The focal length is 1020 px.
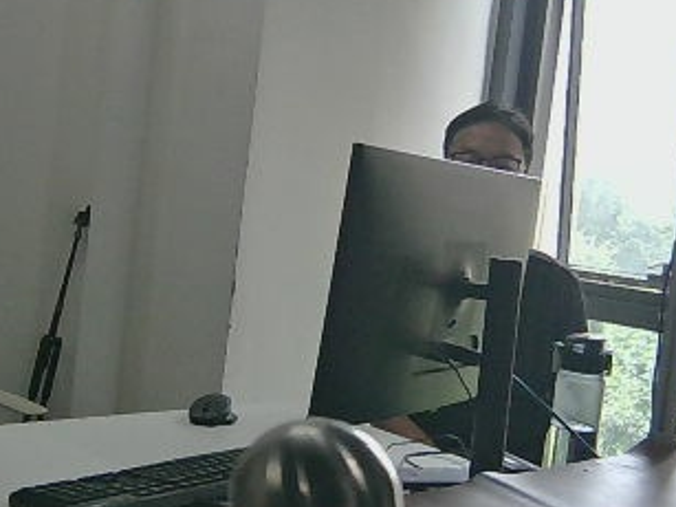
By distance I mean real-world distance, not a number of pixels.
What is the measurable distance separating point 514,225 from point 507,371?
261mm

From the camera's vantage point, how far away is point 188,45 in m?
2.591

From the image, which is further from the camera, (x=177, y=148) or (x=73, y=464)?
(x=177, y=148)

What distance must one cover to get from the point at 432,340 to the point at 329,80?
57.53 inches

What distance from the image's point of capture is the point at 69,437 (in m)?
1.443

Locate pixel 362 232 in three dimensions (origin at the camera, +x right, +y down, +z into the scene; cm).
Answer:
(2.6, -2.3, 112.7)

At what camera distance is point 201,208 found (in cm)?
255.8

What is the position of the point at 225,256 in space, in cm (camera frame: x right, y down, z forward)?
(-27.6, 0.8, 250.3)

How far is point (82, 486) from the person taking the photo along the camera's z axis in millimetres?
1162

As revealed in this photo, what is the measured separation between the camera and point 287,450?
128mm

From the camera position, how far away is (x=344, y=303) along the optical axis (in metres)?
1.119

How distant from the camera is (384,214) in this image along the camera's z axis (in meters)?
1.159

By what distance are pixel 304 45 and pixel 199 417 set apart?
1.234 m

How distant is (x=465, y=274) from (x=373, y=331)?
232 millimetres

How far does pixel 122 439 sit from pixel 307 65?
1.362 m

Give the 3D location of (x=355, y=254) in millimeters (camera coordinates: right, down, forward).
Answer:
(19, 1, 1120)

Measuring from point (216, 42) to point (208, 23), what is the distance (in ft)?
0.198

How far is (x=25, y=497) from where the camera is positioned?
112.5 cm

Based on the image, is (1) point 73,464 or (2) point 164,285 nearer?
(1) point 73,464

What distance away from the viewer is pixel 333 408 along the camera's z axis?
1135mm
